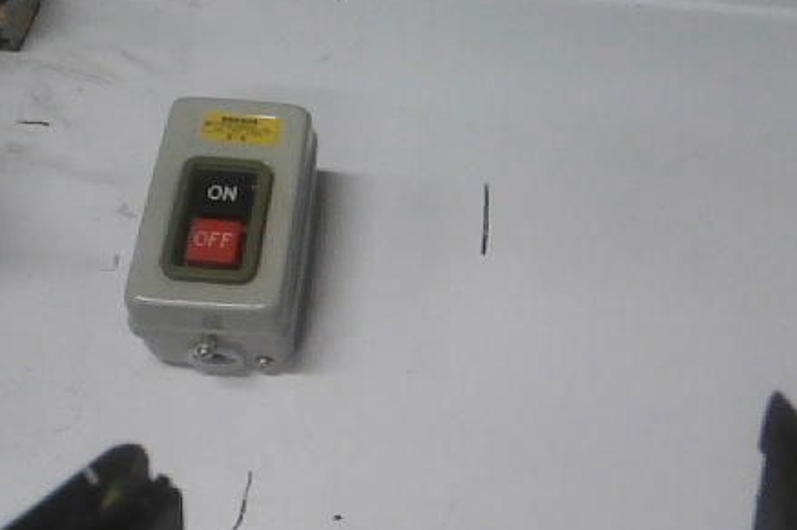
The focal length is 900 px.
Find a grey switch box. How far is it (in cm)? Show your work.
Pixel: (225, 228)
Edge pixels: (203, 369), (242, 101)
Size in pixels = sqrt((242 - 203)^2 + (369 - 101)^2) = 271 px
Actual size ≈ 10.6 cm
Distance = focal length * actual size / size in pixels = 900 * 10.6 / 271 = 35.2 cm
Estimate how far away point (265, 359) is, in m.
0.34
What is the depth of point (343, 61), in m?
0.44
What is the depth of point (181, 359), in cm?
34.4
